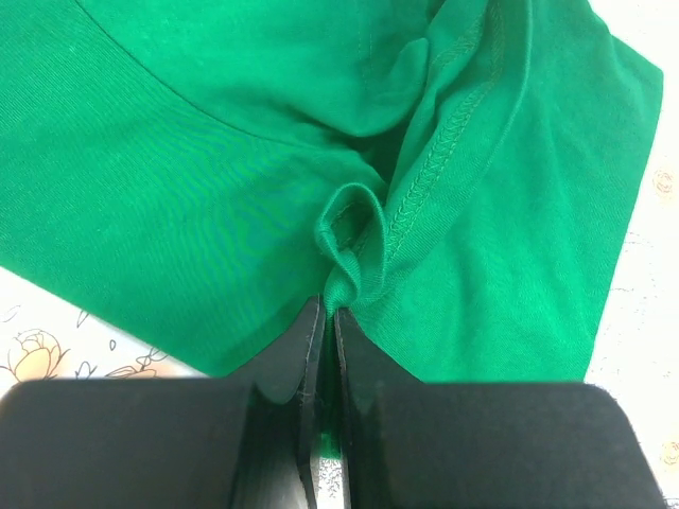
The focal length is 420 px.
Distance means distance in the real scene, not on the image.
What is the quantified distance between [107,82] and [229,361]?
0.11 metres

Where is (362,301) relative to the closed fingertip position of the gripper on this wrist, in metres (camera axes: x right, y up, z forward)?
(0.013, 0.002, 0.007)

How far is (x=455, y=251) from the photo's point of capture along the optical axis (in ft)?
0.62

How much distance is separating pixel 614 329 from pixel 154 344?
0.25 m

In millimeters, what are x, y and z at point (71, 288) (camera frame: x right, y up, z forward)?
(-94, -11, 149)

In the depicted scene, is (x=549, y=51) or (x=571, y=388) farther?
(x=549, y=51)

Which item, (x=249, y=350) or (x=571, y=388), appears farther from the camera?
(x=249, y=350)

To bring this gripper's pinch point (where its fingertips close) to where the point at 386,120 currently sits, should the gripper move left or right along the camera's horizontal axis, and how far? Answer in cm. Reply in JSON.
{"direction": "right", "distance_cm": 2.4}

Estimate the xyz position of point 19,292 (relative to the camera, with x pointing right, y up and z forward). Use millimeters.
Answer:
(-110, -12, 145)

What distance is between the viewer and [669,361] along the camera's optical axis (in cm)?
26.1

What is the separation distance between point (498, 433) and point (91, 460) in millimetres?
30

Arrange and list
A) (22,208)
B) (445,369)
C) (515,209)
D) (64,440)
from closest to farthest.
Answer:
1. (64,440)
2. (22,208)
3. (445,369)
4. (515,209)

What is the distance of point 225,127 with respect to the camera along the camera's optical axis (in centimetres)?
15.9

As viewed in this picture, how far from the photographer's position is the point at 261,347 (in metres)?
0.16

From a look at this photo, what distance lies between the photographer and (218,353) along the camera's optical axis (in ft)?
0.52

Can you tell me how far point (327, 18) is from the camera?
17.8 centimetres

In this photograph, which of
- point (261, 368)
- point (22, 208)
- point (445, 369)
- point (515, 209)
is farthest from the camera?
point (515, 209)

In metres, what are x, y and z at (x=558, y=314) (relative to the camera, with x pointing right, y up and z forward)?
(0.112, -0.028, 0.203)

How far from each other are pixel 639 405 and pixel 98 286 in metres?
0.30

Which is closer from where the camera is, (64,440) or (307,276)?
(64,440)

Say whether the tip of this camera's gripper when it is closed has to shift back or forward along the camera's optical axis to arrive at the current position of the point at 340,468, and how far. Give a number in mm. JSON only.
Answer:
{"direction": "back", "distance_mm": 88}

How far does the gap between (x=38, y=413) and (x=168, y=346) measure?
0.13 meters

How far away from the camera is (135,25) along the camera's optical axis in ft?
0.49

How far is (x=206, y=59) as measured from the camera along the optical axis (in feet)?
0.51

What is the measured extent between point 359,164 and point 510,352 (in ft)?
0.36

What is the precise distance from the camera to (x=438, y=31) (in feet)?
0.52

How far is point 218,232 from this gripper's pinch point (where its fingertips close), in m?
0.05
